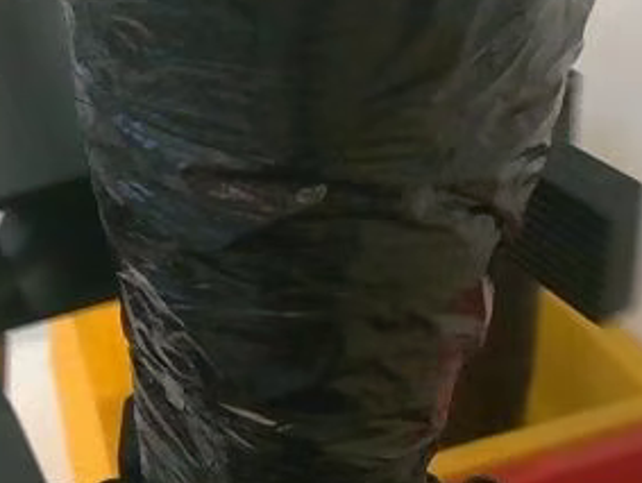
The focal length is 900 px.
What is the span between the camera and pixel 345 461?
110 millimetres

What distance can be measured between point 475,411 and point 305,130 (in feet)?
1.133

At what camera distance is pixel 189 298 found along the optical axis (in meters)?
0.097

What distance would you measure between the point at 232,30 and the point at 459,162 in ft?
0.088

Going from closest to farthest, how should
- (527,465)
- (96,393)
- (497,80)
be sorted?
(497,80) → (527,465) → (96,393)

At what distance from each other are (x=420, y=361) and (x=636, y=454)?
282mm

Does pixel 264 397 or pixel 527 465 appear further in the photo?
pixel 527 465

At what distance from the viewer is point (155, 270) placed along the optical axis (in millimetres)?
97

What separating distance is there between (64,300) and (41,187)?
21 mm

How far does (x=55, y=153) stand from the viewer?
15.5cm

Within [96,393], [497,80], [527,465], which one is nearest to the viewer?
[497,80]

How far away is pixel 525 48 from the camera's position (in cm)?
8.5

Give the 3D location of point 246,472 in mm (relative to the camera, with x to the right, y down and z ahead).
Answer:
(-9, 29, 110)

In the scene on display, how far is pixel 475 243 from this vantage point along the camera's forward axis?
0.098m

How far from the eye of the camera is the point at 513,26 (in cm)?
8.3

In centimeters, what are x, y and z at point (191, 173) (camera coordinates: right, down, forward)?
(-1.3, -0.7, 8.7)

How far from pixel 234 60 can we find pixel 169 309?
0.107 ft

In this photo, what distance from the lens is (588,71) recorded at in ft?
1.346

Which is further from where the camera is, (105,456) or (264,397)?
(105,456)

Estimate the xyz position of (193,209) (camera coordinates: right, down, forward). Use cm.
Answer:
(-1.3, -0.3, 9.0)

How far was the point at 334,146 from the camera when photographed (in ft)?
0.277
